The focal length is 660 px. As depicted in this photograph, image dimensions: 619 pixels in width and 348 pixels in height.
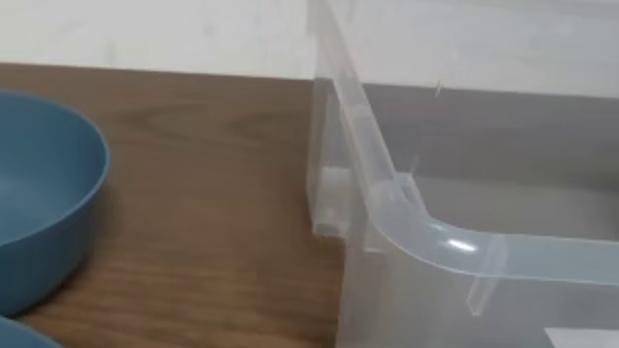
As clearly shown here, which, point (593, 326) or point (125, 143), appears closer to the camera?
point (593, 326)

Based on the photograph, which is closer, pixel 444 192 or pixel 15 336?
pixel 15 336

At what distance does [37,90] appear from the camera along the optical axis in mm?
526

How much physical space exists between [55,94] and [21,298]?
0.27 metres

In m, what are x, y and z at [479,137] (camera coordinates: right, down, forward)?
(0.114, -0.025, 0.481)

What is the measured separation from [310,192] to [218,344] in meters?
0.14

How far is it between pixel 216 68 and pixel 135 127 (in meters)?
0.13

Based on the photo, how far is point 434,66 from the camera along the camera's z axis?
450mm

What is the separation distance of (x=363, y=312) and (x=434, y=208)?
0.704 ft

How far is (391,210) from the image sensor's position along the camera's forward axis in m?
0.21

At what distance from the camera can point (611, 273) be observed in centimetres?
20.5

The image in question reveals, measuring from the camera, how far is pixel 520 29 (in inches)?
17.57

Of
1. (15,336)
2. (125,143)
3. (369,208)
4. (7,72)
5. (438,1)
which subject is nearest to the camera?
(369,208)

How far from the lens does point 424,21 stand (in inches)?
17.10

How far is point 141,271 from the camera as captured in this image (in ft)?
1.17

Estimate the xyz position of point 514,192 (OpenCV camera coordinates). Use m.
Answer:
(0.140, 0.013, 0.493)

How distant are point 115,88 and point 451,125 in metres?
0.27

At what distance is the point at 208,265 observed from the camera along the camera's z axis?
1.222ft

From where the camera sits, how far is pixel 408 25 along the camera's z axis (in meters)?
0.43

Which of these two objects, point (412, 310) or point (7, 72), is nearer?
point (412, 310)

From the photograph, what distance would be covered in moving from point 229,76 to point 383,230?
424mm

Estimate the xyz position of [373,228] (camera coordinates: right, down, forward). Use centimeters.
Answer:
(1.9, 1.7, 21.2)

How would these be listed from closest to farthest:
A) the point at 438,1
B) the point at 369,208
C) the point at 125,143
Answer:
the point at 369,208 < the point at 438,1 < the point at 125,143
